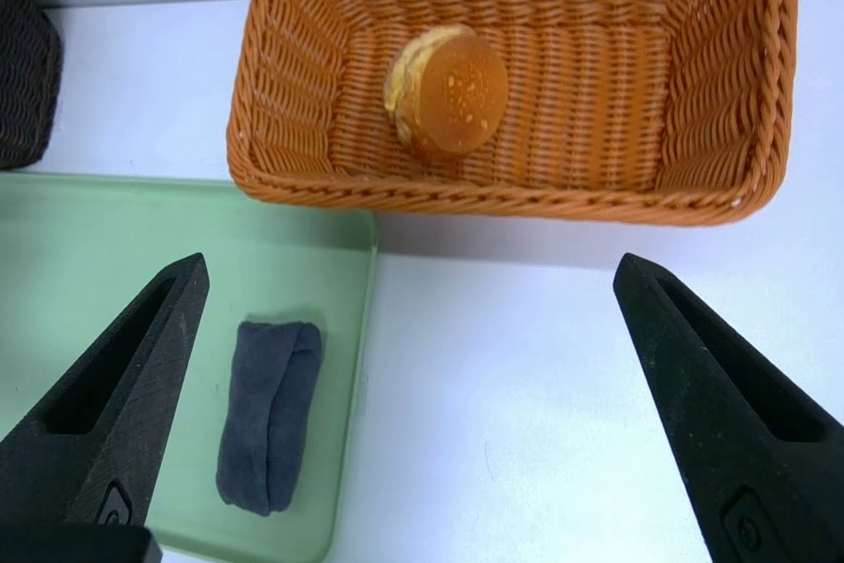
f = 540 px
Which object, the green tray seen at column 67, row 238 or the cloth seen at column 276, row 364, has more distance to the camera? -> The green tray
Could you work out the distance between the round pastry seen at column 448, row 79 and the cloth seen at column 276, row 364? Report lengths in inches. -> About 7.9 in
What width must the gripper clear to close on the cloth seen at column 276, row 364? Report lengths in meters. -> About 0.051 m
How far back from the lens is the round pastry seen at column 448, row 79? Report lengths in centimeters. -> About 31.5 cm
